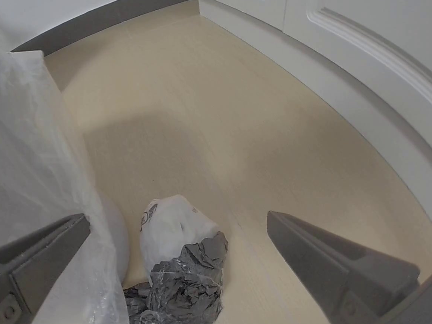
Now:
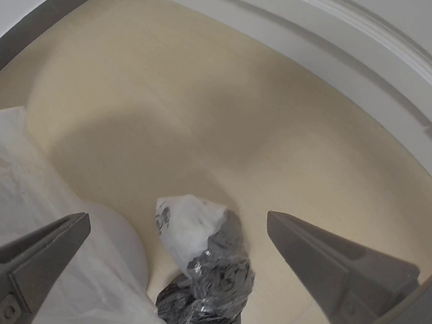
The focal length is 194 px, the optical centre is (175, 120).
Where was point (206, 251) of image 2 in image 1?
[176, 259]
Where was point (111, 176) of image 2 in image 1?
[117, 166]
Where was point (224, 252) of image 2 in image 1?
[195, 268]
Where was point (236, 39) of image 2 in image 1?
[276, 73]
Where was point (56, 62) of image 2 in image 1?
[104, 58]
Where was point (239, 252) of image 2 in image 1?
[213, 275]
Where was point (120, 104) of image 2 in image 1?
[149, 106]
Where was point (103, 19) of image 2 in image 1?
[157, 31]
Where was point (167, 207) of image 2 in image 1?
[156, 204]
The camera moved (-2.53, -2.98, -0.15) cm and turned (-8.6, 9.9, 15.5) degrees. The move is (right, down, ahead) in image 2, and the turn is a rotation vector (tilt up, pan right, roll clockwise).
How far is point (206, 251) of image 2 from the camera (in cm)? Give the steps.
In image 1: (176, 259)
Lens distortion: too large to triangulate
Depth: about 16.1 cm
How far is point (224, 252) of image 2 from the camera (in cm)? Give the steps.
In image 1: (195, 268)
Lens distortion: too large to triangulate
Depth: about 16.0 cm
